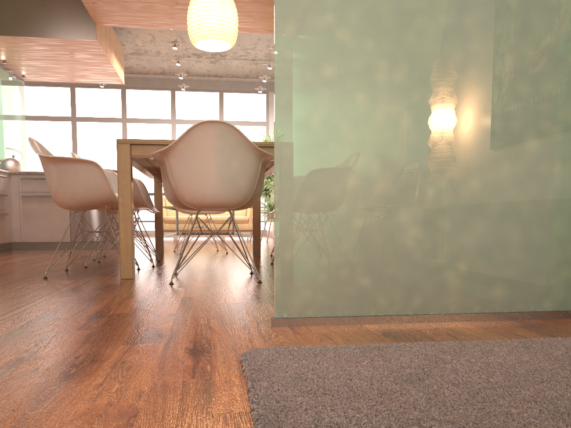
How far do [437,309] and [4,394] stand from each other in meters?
1.31

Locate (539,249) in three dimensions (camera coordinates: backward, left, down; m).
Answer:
(-1.79, -0.88, 0.13)

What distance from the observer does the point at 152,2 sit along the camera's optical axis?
237 inches

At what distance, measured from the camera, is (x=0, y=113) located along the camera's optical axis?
757 centimetres

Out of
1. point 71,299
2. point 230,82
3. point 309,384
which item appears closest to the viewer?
point 309,384

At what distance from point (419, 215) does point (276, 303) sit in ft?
1.84

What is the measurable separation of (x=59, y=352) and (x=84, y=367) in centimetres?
18

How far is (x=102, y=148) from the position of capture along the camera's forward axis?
10.9 meters

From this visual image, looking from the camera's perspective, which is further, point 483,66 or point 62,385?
point 483,66

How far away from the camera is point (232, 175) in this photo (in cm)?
280

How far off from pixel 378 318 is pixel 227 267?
85.3 inches

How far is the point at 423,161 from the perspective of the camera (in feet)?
5.67

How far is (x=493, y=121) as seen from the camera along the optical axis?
5.79 feet

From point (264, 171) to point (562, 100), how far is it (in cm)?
176

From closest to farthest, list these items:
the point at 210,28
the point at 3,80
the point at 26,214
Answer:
the point at 210,28 < the point at 26,214 < the point at 3,80

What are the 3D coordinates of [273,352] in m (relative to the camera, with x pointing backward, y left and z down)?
(-1.24, 0.03, 0.34)

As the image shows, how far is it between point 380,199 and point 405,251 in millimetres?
194

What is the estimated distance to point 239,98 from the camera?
11.4m

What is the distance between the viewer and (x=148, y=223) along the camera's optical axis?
11.0 meters

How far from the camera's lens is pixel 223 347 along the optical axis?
4.51 feet

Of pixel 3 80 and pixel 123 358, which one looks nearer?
pixel 123 358

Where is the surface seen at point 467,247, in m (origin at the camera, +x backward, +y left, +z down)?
(-1.75, -0.62, 0.12)
